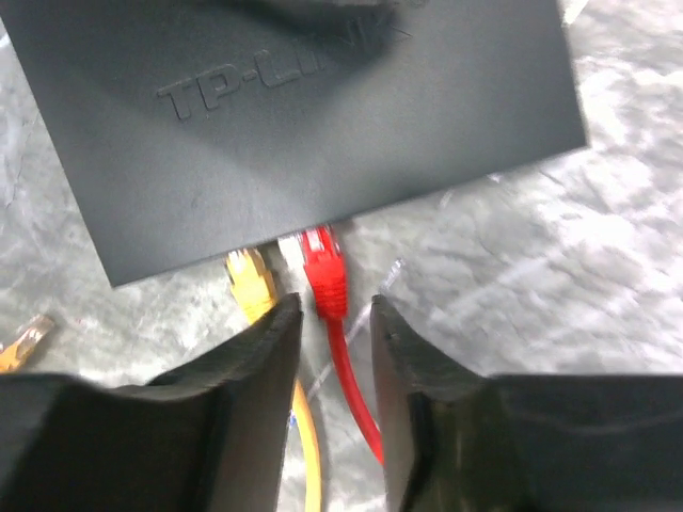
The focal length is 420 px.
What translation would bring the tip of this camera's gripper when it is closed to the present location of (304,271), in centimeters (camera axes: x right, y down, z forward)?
(-1.2, -1.2, 1.1)

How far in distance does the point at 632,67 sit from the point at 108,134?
171 millimetres

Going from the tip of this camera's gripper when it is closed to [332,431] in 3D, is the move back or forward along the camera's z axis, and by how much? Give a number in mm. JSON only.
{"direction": "forward", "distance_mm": 24}

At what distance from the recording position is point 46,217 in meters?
0.168

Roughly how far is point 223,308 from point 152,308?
31 mm

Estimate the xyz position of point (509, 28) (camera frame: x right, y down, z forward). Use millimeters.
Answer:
(44, -62, 114)

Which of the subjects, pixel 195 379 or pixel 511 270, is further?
pixel 511 270

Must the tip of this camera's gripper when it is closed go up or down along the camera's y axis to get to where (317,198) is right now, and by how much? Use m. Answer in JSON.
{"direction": "up", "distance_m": 0.035}

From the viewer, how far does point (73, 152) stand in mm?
135

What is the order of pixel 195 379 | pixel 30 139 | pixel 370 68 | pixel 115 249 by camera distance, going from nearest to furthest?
1. pixel 195 379
2. pixel 370 68
3. pixel 115 249
4. pixel 30 139

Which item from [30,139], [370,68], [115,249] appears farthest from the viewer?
[30,139]

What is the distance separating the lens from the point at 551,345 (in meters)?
0.156

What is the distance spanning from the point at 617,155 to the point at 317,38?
0.348ft

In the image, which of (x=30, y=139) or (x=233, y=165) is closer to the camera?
(x=233, y=165)

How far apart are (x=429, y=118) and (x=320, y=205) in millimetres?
41

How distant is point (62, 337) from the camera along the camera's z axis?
7.03 inches

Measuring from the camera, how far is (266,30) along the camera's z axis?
12.1 cm

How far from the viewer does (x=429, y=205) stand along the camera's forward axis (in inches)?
5.94

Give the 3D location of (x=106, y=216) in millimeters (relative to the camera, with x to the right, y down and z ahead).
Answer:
(-81, -13, 139)

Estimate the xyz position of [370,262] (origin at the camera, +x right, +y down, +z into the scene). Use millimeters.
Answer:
(8, 3, 157)

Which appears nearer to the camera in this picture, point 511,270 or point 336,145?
point 336,145

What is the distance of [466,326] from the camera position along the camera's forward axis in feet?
0.520

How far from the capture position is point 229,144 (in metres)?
0.129

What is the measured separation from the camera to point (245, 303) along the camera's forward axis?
14.8 cm

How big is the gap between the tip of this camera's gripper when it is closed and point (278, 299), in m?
0.023

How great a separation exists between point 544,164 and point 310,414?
128 mm

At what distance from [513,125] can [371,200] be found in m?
0.046
